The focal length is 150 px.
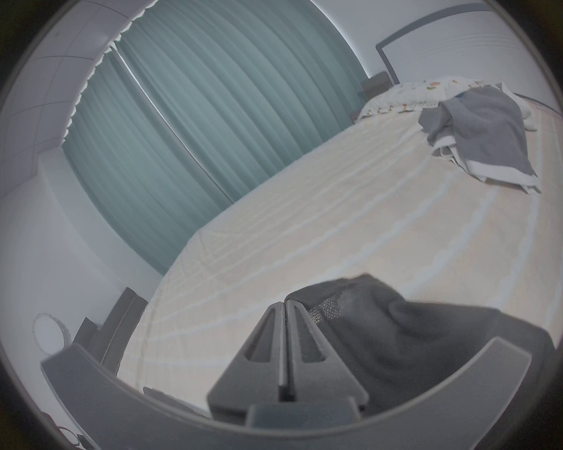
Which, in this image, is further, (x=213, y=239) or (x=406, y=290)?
(x=213, y=239)

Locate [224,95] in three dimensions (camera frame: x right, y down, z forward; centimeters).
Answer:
(-46.4, -104.6, 95.3)

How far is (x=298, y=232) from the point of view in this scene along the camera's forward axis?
0.324 meters

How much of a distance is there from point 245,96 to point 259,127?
0.938 feet

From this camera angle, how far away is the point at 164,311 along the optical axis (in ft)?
1.382

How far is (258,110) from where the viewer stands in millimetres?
1046

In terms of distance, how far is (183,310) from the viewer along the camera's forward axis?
352 mm

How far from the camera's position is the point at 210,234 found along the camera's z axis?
31.97 inches

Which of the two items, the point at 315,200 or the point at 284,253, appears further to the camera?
the point at 315,200

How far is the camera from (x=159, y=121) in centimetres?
96.3

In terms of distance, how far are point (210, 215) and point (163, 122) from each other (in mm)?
1017

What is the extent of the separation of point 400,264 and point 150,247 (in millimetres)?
2397

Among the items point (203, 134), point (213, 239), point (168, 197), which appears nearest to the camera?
point (213, 239)

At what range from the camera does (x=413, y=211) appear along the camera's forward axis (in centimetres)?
18.2

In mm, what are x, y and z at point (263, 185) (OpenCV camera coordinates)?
(-118, -256, 960)

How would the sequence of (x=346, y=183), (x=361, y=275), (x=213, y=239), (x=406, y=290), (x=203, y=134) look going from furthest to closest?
(x=203, y=134)
(x=213, y=239)
(x=346, y=183)
(x=361, y=275)
(x=406, y=290)

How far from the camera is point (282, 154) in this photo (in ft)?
4.085

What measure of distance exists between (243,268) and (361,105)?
66.26 inches

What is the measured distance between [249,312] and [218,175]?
1320 millimetres

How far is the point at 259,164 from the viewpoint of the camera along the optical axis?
1269 mm

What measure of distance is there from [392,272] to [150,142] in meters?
1.828

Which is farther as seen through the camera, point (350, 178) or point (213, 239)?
point (213, 239)

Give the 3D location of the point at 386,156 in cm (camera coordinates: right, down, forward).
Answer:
(28.0, -18.4, 33.4)
